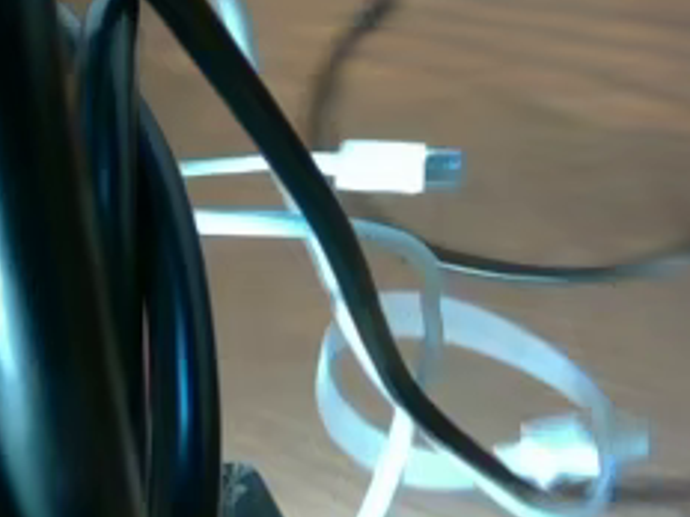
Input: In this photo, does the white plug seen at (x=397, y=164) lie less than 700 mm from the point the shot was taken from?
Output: Yes.
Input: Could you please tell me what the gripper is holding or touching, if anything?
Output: I can't see the gripper clearly holding or touching anything in this view.
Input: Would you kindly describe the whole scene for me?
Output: Several black and white cables are loosely tangled over a brown, wood-like surface. Thick, glossy black strands fill the left side, and a black cable runs diagonally across the middle. White cables with connectors at their ends lie to the right, and parts of the image are blurry.
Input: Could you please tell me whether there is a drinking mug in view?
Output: No, there isn't.
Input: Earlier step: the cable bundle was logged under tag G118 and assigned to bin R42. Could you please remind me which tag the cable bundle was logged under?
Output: Tag G118.
